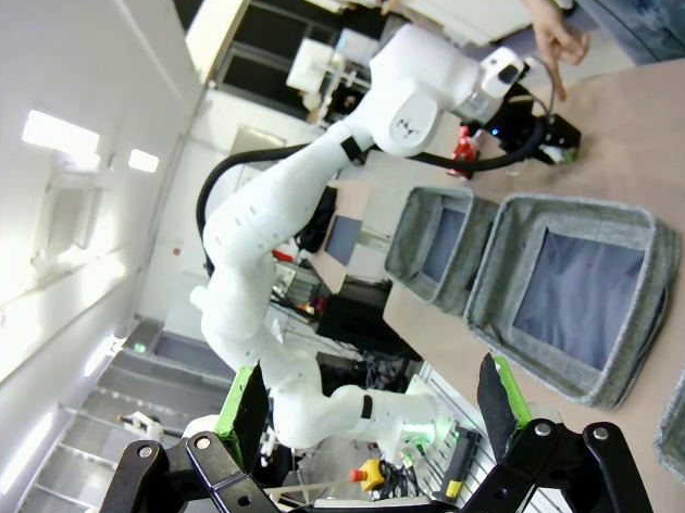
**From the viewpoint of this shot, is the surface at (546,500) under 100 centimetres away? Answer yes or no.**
yes

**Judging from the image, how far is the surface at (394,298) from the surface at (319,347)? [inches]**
roughly 85.0 inches

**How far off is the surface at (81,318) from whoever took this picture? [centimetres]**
roughly 340.0 centimetres

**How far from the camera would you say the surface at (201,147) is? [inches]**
roughly 216.5 inches

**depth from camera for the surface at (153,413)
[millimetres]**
roughly 3797 millimetres

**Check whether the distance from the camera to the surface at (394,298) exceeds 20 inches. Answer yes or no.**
yes

